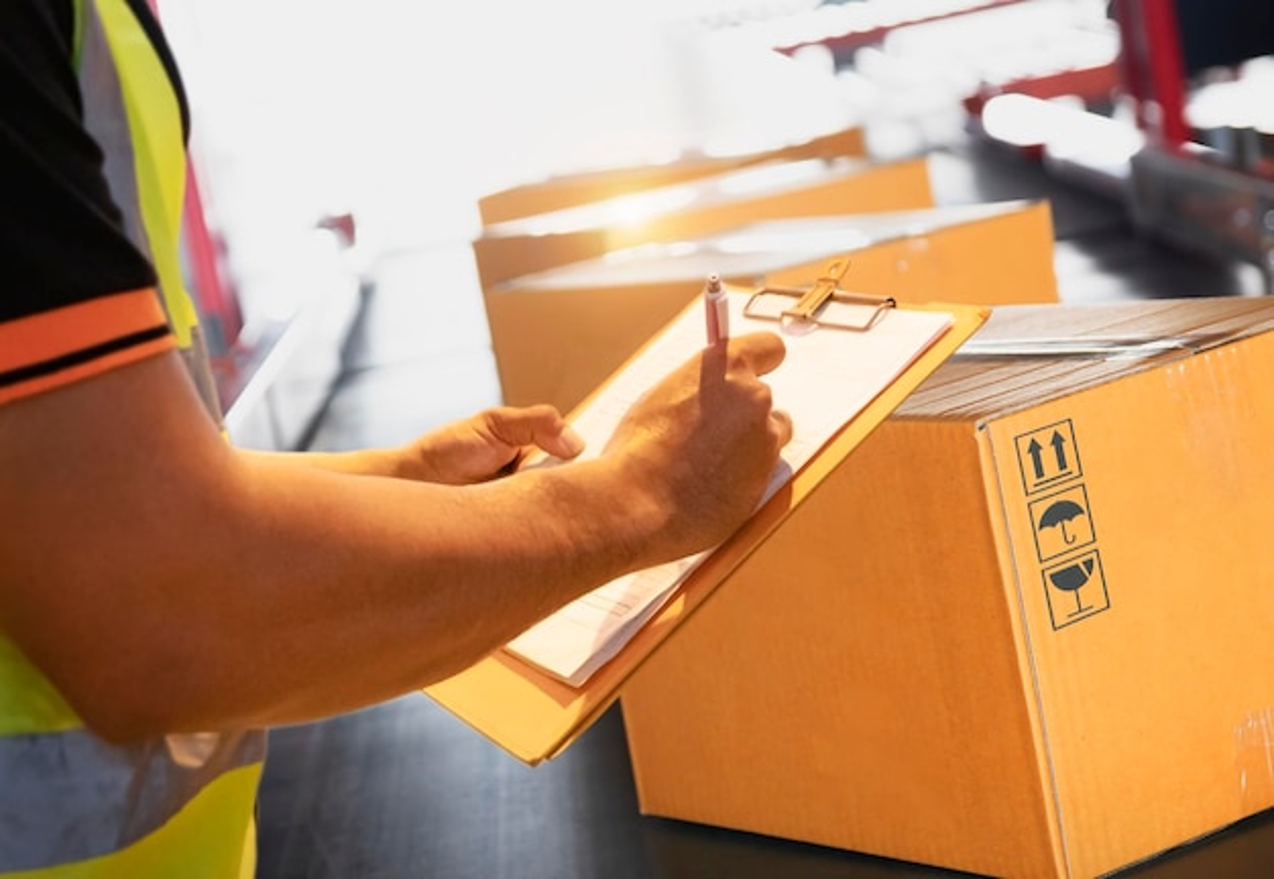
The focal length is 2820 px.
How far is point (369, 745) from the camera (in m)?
2.083
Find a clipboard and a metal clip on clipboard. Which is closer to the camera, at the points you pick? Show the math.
Clipboard: pixel (570, 709), depth: about 128.9 cm
Metal clip on clipboard: pixel (819, 304), depth: about 151.0 cm
Compare the depths: 128.9 < 151.0
Closer to the camera: clipboard
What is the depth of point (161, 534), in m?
1.073
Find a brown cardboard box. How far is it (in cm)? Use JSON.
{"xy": [778, 251], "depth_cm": 221.0}
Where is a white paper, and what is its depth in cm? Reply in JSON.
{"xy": [796, 389], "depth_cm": 141.6}
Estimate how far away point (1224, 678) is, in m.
1.616
